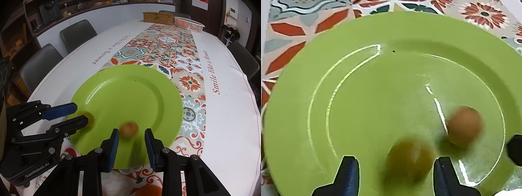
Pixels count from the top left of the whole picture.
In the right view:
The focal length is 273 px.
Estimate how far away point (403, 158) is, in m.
0.160
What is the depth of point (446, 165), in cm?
11.2
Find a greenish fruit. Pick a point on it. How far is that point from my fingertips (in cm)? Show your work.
Where the fingertips would meet: at (395, 166), depth ~ 13.1 cm
Greenish fruit: at (406, 160), depth ~ 15.9 cm
Forward = object depth - fingertip depth = 15.9 - 13.1 = 2.8 cm
Right of the fingertips ~ 0.6 cm
Down from the fingertips ~ 0.4 cm
Straight-line distance = sqrt(forward**2 + right**2 + down**2) = sqrt(2.8**2 + 0.6**2 + 0.4**2) = 2.9 cm
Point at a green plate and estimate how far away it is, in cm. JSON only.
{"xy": [355, 69], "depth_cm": 22.4}
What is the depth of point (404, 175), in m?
0.164
